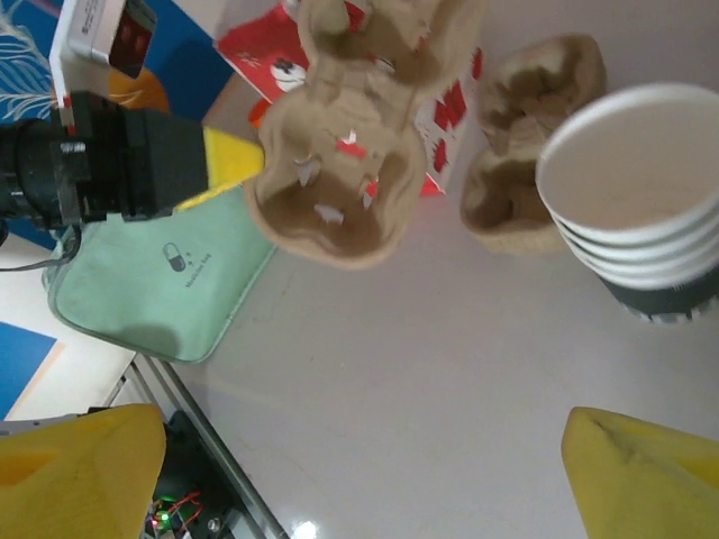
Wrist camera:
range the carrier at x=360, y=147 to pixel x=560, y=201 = 131 millimeters
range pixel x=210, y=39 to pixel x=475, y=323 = 620 millimeters
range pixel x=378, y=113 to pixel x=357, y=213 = 68 millimeters
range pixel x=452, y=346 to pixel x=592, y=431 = 331 millimeters
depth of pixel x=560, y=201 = 228 millimeters
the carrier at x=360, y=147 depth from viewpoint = 295 millimeters
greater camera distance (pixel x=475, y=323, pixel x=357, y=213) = pixel x=475, y=323
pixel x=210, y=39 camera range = 705 millimeters
